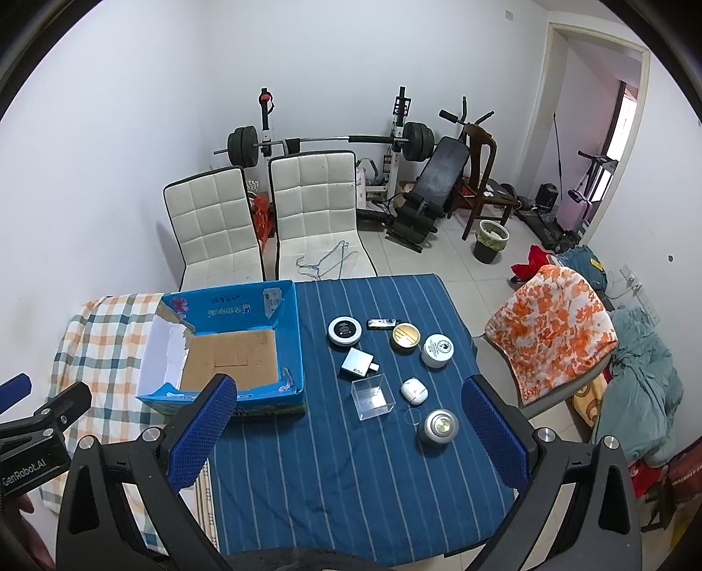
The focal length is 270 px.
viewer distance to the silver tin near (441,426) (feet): 1.4
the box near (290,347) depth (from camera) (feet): 1.7
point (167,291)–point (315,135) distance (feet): 5.3
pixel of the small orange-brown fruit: Not found.
